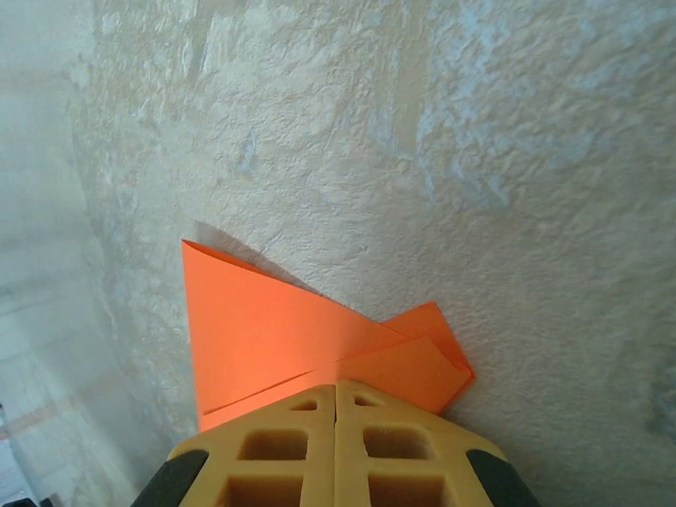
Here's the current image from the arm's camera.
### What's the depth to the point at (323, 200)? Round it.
The camera is 0.08 m from the point at (323, 200).

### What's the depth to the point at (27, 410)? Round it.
The camera is 0.44 m from the point at (27, 410).

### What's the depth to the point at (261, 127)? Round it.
The camera is 0.09 m from the point at (261, 127).

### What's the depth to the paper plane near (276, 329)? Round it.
The camera is 0.10 m from the paper plane near (276, 329).

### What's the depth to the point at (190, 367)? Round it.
The camera is 0.14 m from the point at (190, 367).

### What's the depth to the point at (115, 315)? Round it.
The camera is 0.18 m from the point at (115, 315).

